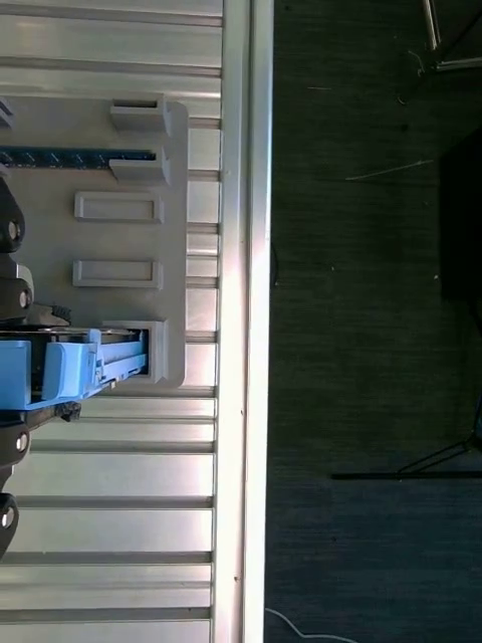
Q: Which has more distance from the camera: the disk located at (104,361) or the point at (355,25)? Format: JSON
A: {"answer": "point at (355,25)"}
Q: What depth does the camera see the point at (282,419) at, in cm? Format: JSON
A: {"answer_cm": 109.3}
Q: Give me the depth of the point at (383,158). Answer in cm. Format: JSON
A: {"answer_cm": 113.7}
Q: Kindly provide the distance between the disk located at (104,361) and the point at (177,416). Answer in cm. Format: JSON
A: {"answer_cm": 13.3}
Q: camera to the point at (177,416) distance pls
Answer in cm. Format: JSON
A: {"answer_cm": 28.6}
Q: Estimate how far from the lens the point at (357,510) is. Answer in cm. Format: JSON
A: {"answer_cm": 109.8}
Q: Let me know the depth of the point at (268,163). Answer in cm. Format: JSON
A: {"answer_cm": 29.2}
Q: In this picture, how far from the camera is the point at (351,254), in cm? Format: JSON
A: {"answer_cm": 112.1}
